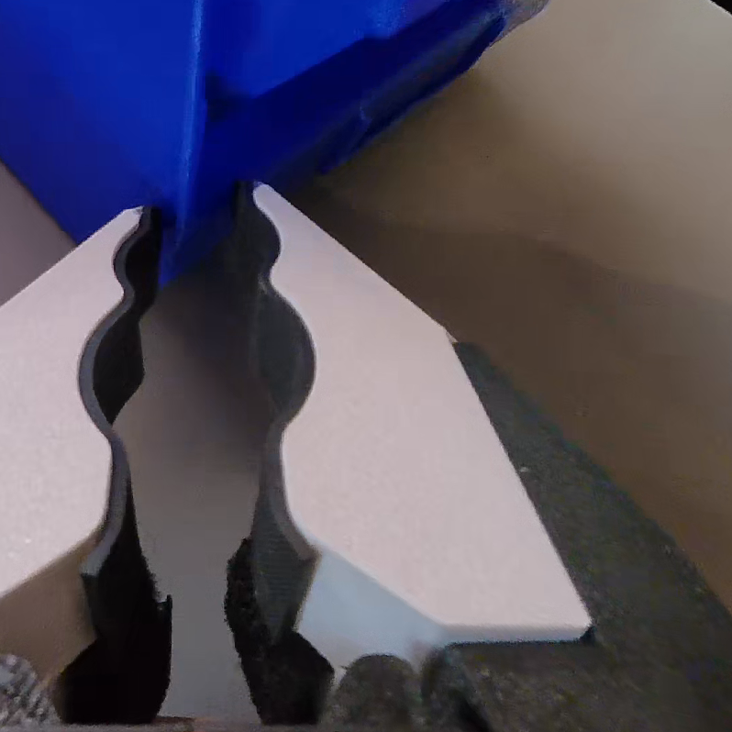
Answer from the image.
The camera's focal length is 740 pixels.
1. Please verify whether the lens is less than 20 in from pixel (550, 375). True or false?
True.
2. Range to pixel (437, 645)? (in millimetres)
69 mm.
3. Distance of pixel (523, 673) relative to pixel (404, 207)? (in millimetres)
190 mm.
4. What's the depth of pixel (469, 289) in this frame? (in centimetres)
24.1 cm.
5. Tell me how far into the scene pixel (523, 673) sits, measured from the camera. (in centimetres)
6.8 cm.
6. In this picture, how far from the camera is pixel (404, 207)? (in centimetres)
24.3 cm.
